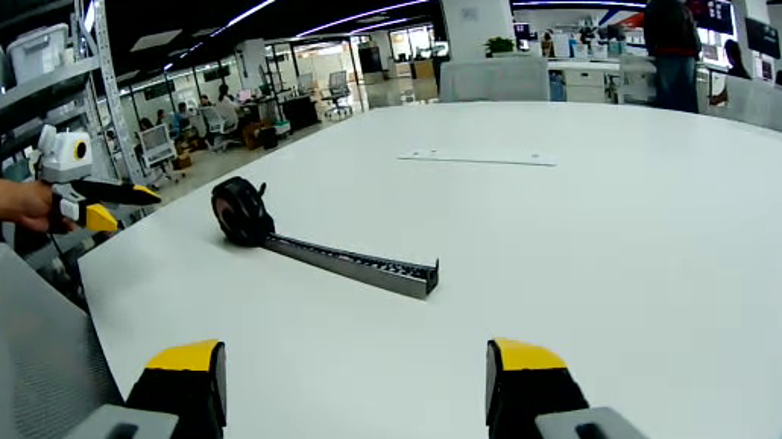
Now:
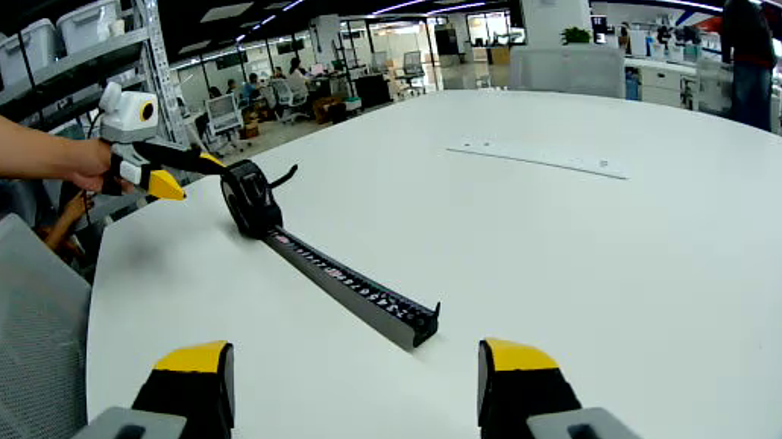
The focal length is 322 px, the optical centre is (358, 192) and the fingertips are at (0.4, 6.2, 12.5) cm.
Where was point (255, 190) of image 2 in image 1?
[253, 202]
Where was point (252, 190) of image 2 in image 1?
[250, 203]
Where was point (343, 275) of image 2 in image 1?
[351, 258]
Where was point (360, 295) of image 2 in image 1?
[371, 269]
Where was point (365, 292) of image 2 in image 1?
[374, 266]
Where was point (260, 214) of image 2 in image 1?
[257, 224]
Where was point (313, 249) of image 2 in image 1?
[315, 245]
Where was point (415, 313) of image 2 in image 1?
[420, 272]
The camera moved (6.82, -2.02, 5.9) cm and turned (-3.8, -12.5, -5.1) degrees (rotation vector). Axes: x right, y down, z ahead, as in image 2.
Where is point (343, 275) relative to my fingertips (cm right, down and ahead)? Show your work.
In image 1: (351, 258)
Lens distortion: small
Without the rotation = (351, 258) rotated by (3.8, 12.5, 5.1) degrees = (417, 239)
Disparity in x = 417 - 343 = 74 px
Pixels from centre = 417 - 358 = 59 px
Depth = (focal length * move right - pixels from centre * move ahead) / disparity = (322 * 6.82 - 59 * 5.9) / 74 = (2196.04 - 348.1) / 74 = 1847.94 / 74 = 25.0 cm
Right of the camera ≈ -1.1 cm
Down from the camera ≈ 6.6 cm
From the fingertips = (right, down, depth) - fingertips = (-1.1, 6.6, 25.0) - (0.4, 6.2, 12.5) = (-1.5, 0.4, 12.5) cm
Would closing now pinch that exact spot? no
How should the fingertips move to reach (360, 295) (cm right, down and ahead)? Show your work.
In image 1: (371, 269)
Lens distortion: small
Without the rotation = (371, 269) rotated by (3.8, 12.5, 5.1) degrees = (436, 253)
Disparity in x = 436 - 360 = 76 px
Pixels from centre = 436 - 358 = 78 px
Depth = (focal length * move right - pixels from centre * move ahead) / disparity = (322 * 6.82 - 78 * 5.9) / 76 = (2196.04 - 460.2) / 76 = 1735.84 / 76 = 22.8 cm
Right of the camera ≈ 0.2 cm
Down from the camera ≈ 7.6 cm
From the fingertips = (right, down, depth) - fingertips = (0.2, 7.6, 22.8) - (0.4, 6.2, 12.5) = (-0.2, 1.4, 10.3) cm
Would closing now pinch that exact spot? no
